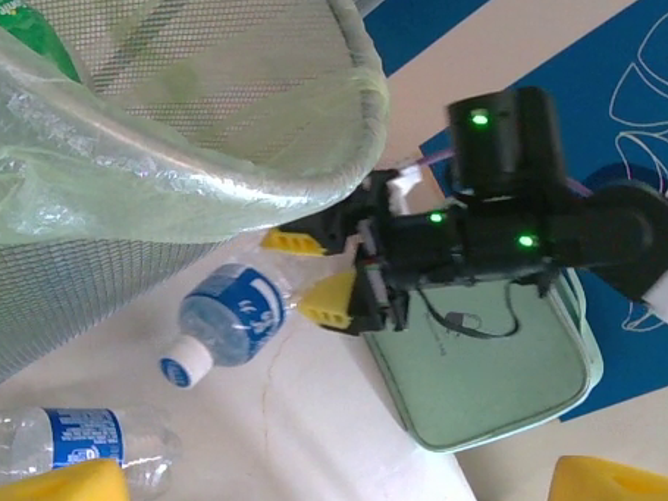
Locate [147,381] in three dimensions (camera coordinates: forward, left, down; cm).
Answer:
(44.0, 14.4, 10.1)

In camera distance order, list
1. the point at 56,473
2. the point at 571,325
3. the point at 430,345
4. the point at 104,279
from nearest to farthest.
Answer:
1. the point at 56,473
2. the point at 104,279
3. the point at 571,325
4. the point at 430,345

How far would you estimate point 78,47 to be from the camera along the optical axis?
1.167 ft

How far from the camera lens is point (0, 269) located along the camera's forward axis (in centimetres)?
18.0

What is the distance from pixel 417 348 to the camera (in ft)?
2.190

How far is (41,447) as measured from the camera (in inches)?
11.91

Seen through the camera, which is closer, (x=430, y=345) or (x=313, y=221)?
(x=313, y=221)

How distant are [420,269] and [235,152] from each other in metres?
0.155

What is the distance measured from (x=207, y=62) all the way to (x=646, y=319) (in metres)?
0.595

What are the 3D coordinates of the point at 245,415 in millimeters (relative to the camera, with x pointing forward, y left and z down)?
(501, 77, 144)

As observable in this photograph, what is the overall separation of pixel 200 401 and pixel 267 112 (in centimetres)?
26.6

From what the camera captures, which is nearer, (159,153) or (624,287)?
(159,153)

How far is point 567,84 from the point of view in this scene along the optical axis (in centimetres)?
71.8

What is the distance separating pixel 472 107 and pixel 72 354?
0.320 meters

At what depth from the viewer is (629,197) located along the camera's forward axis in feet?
1.136

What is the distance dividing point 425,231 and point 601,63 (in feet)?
1.465

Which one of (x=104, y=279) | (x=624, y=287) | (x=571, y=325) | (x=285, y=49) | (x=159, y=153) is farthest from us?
(x=571, y=325)

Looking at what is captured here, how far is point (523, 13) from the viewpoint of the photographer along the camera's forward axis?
0.740m

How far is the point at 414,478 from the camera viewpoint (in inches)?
25.60

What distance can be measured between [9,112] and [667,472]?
31.02 inches

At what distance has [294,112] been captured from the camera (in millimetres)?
292

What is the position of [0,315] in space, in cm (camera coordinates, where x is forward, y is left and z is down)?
(20.9, 12.3, 2.4)

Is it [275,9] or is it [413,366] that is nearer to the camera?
[275,9]
